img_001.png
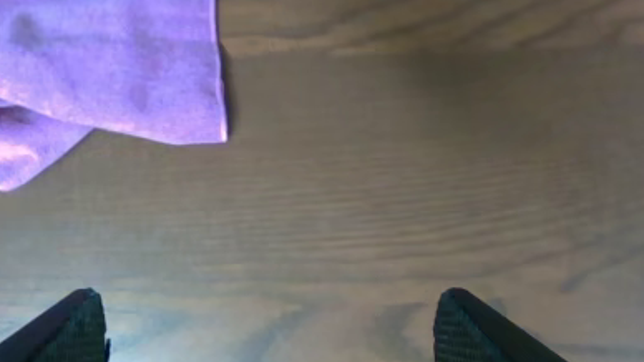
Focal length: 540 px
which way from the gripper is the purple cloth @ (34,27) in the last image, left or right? Left
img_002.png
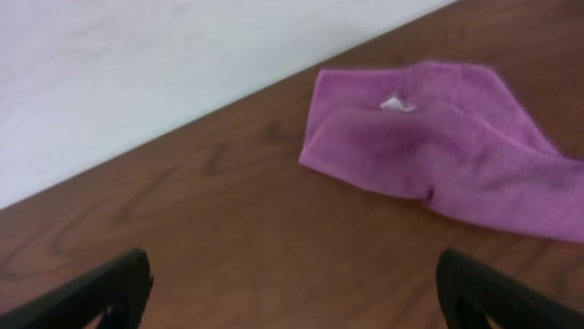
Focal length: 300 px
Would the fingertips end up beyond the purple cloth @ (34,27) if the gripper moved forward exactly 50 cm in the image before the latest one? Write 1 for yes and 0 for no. 1
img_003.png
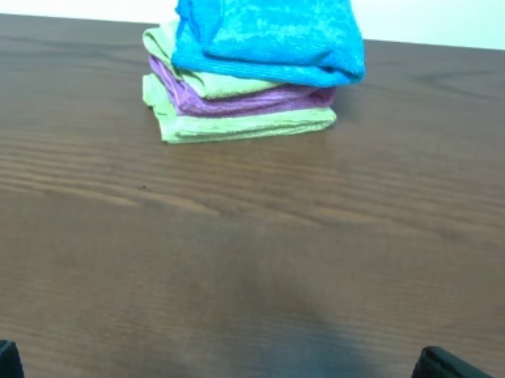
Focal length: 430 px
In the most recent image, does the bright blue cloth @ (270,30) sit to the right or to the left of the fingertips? Right
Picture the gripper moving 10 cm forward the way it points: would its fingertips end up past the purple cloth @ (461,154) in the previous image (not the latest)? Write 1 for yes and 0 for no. 0
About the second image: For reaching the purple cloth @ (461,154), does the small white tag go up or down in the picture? Down
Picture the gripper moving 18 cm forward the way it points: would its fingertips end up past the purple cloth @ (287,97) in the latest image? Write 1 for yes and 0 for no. 0
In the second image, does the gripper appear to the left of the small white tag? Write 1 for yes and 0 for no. 1
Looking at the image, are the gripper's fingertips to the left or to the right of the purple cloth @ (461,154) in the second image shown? Left
